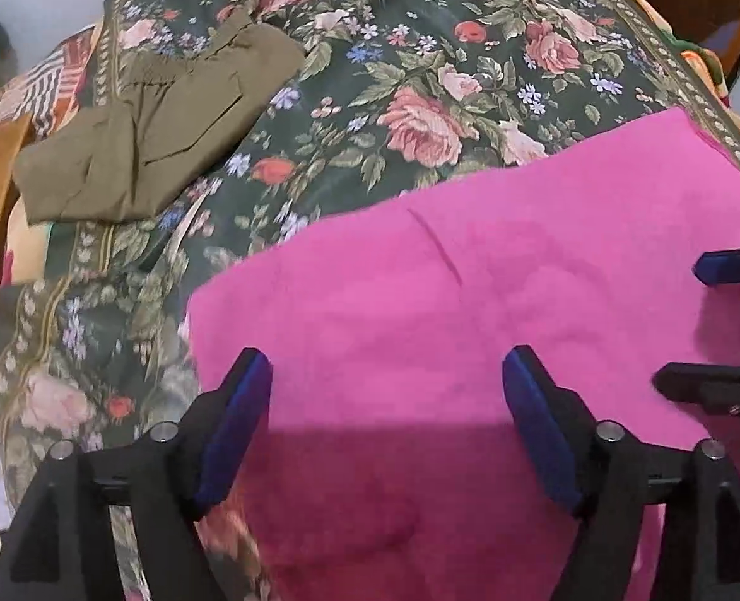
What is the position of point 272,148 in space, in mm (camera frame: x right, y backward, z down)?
(-58, -209, -88)

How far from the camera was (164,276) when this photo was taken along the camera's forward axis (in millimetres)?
228

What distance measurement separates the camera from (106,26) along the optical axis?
35.9cm

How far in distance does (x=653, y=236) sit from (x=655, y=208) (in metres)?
0.02

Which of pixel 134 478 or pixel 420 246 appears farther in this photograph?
pixel 420 246

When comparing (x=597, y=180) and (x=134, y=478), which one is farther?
(x=597, y=180)

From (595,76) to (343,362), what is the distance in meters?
0.29

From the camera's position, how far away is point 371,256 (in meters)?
0.14

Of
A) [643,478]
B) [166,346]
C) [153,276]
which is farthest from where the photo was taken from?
[153,276]

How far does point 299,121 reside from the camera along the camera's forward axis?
21.8cm

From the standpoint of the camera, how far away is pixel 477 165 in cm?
19.8

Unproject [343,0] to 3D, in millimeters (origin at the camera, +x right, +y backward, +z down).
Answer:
(-25, -251, -247)

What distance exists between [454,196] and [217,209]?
12.2 centimetres

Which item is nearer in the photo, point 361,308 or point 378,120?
point 361,308

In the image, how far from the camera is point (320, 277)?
14.1 cm

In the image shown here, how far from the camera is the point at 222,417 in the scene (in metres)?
0.08

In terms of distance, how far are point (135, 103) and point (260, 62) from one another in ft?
0.51

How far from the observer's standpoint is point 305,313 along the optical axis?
5.20 inches

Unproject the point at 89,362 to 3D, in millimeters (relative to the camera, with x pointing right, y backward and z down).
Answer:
(-198, -220, 50)

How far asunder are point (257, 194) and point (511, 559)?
0.649 feet

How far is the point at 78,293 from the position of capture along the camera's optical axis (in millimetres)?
226

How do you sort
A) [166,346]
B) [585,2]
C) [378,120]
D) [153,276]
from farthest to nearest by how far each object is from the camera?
[585,2], [153,276], [378,120], [166,346]

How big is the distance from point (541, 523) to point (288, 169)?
20.1 centimetres
